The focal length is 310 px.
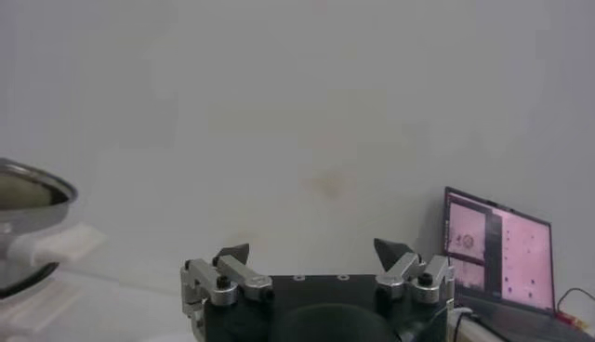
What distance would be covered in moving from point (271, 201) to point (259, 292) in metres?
0.544

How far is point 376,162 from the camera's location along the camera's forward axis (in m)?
0.742

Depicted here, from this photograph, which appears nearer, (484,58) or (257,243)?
(257,243)

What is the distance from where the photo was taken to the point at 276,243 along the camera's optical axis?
691mm

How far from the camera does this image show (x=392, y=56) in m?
0.746

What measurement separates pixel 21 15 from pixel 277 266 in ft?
2.281

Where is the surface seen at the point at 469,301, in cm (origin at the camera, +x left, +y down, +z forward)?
(-37.5, 27.7, 67.3)

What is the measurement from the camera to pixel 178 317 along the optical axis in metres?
0.551

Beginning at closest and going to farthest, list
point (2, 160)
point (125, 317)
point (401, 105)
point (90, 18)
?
point (2, 160), point (125, 317), point (90, 18), point (401, 105)

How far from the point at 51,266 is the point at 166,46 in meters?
0.488

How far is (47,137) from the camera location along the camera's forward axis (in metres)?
0.581

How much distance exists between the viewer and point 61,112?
58.6 cm

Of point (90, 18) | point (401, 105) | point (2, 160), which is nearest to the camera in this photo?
point (2, 160)

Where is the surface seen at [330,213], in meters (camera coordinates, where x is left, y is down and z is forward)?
(-0.071, 0.085, 0.717)

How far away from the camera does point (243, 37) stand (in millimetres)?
669

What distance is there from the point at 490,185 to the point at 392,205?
0.956 ft

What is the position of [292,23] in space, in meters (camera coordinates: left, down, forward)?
(0.017, -0.347, 0.691)

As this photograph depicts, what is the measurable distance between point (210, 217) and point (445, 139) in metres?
0.607

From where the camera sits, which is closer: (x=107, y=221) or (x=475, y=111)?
(x=107, y=221)

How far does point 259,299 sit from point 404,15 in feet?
2.650

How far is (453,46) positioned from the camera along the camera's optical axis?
781 millimetres

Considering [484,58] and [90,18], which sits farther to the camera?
[484,58]

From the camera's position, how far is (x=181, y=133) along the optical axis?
2.109 feet
